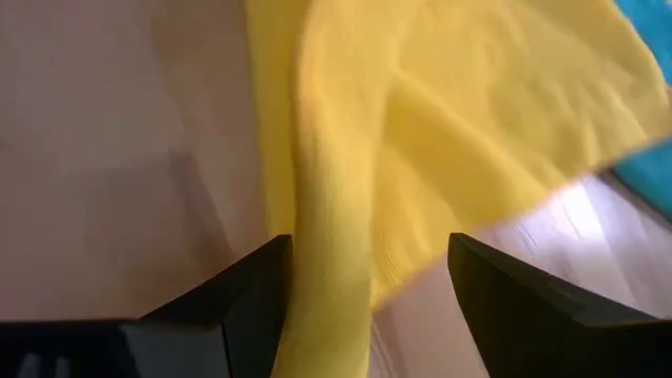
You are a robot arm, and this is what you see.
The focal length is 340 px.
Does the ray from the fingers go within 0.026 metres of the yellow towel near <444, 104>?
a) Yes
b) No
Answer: b) No
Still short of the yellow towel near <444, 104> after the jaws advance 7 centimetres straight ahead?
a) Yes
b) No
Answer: a) Yes
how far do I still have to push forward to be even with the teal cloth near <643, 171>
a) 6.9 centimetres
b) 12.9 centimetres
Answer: b) 12.9 centimetres
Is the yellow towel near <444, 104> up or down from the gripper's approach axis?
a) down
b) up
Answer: b) up
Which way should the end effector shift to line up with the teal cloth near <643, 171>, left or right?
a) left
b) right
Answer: b) right
